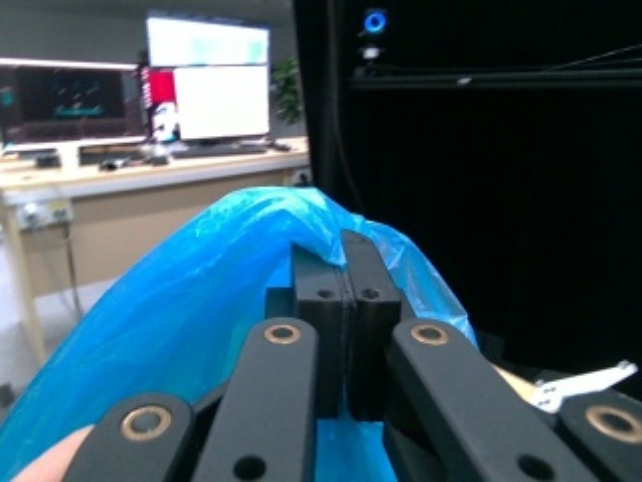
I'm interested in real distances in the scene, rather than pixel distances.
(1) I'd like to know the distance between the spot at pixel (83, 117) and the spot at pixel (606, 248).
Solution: approx. 2.0 m
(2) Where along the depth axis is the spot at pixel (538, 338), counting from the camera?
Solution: approx. 1.3 m
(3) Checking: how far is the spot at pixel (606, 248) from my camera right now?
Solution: approx. 1.1 m
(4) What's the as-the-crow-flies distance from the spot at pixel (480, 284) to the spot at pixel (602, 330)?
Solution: approx. 0.3 m
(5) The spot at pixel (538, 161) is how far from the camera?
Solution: approx. 1.2 m
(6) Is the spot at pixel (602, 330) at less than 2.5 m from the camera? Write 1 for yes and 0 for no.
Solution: 1
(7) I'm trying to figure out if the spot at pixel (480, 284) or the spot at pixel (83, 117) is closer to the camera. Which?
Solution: the spot at pixel (480, 284)
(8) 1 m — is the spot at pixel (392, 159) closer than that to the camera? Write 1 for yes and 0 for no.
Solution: 0
